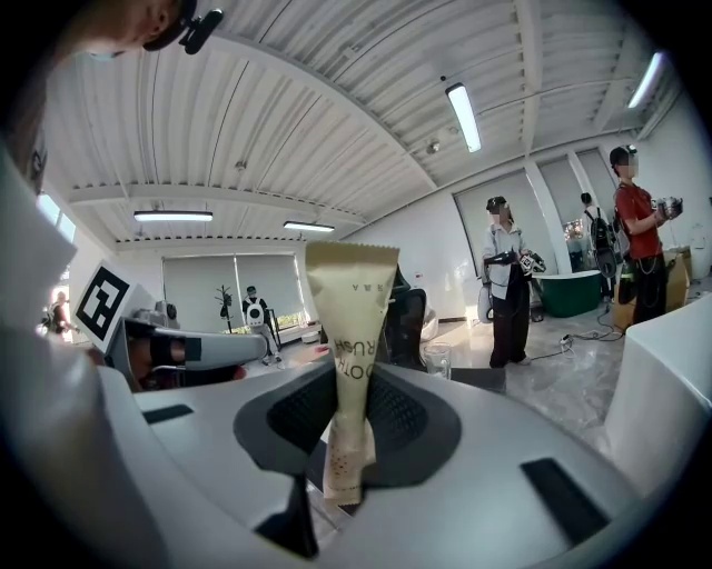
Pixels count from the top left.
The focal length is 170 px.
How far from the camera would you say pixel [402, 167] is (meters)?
about 2.404m
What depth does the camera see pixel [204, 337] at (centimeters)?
about 10.7cm
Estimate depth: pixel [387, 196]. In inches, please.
about 130.1in
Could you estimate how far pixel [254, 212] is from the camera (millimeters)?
about 2772mm
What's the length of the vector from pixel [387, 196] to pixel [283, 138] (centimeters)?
about 238.9cm
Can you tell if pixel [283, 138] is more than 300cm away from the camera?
no
